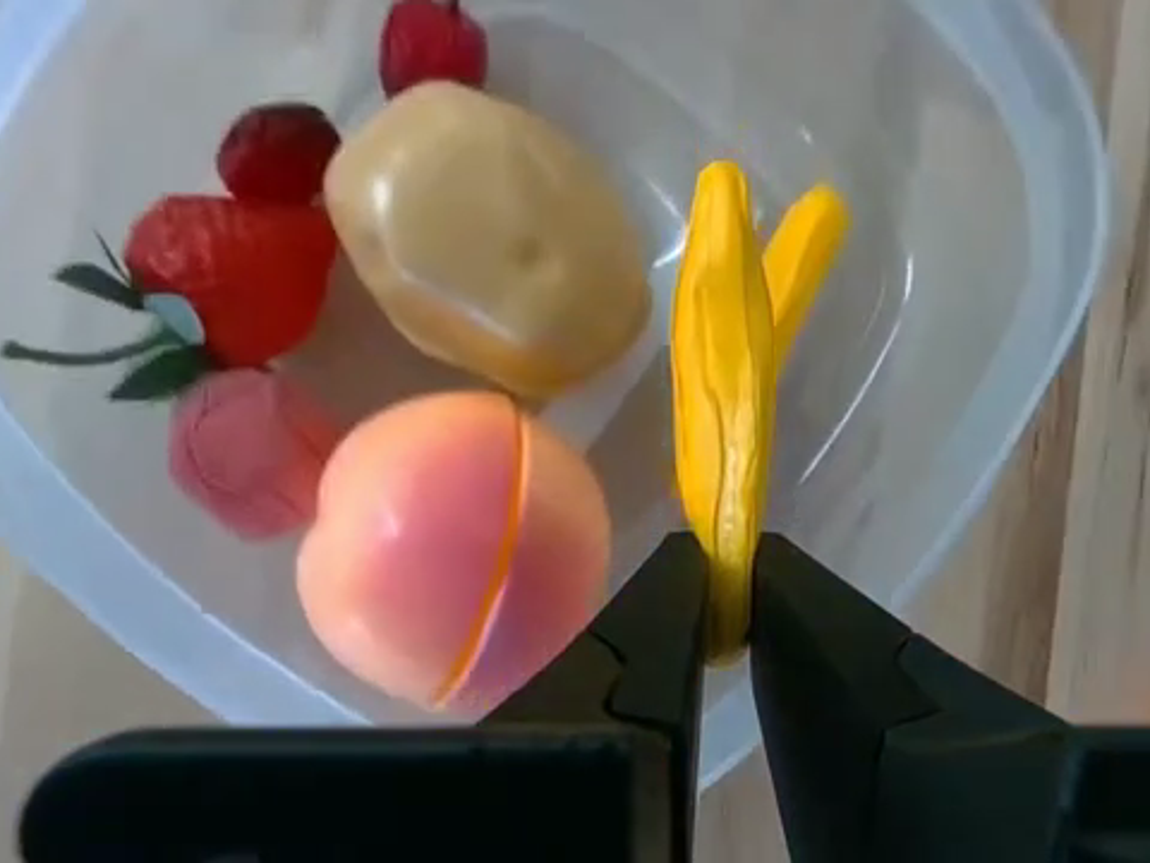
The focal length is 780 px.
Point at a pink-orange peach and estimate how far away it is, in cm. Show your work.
Location: (456, 542)
Edges: (354, 673), (547, 429)
Span in the image = √((547 - 354)² + (673 - 429)²) = 311 px
Physical span ≈ 5.0 cm
Distance = focal length × physical span / span in the image = 780 × 5.0 / 311 = 12.5 cm
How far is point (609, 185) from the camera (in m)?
0.14
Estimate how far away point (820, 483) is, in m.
0.17
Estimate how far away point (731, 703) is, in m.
0.16
